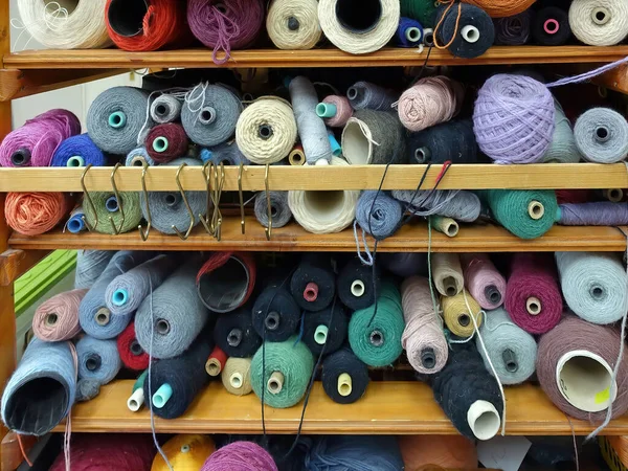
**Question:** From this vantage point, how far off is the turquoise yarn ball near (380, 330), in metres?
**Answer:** 1.59

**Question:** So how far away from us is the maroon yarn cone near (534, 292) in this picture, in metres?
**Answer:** 1.57

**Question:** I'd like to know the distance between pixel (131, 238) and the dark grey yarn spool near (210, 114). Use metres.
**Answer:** 0.27

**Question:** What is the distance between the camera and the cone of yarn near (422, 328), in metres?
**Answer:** 1.57

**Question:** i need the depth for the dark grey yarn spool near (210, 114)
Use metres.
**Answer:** 1.51

